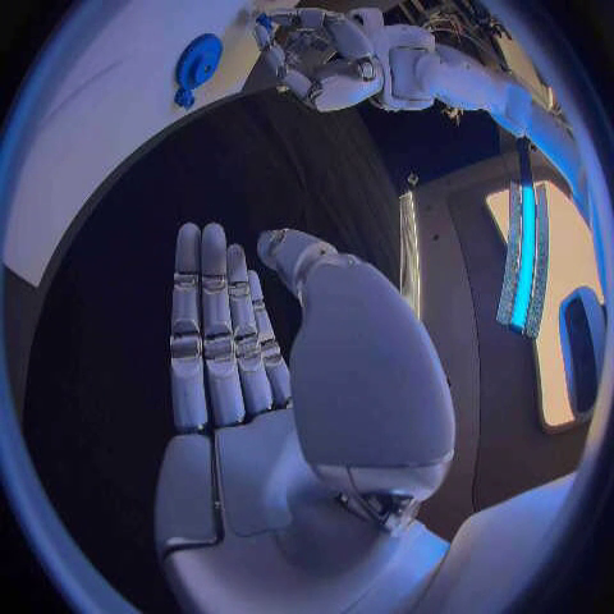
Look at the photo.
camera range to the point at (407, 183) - 232 centimetres.
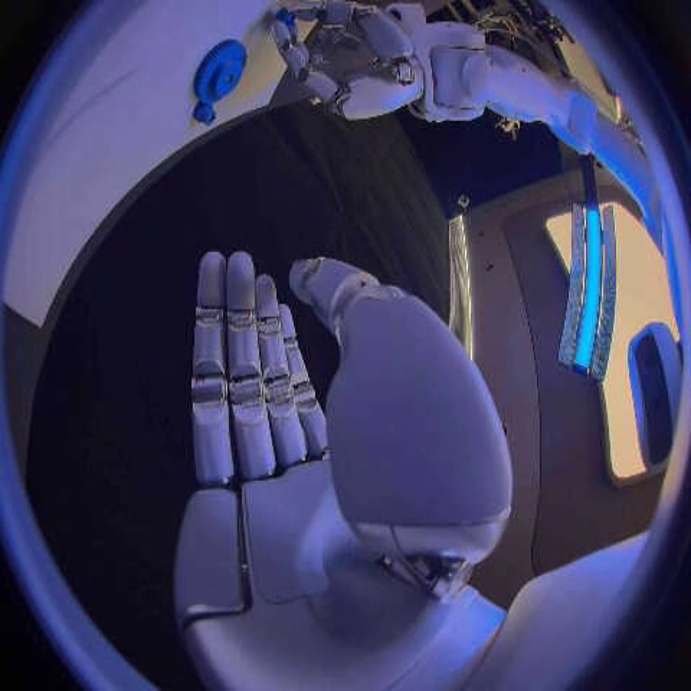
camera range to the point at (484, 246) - 195 centimetres.
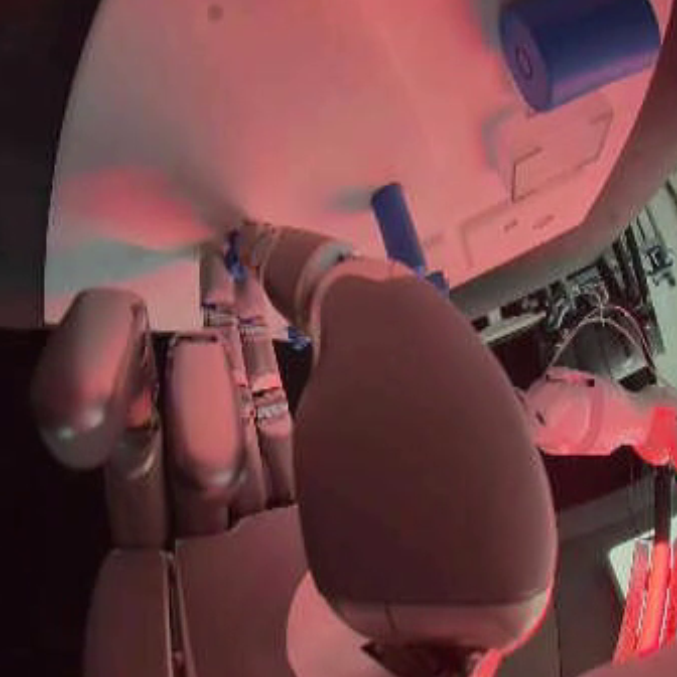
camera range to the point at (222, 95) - 6 centimetres.
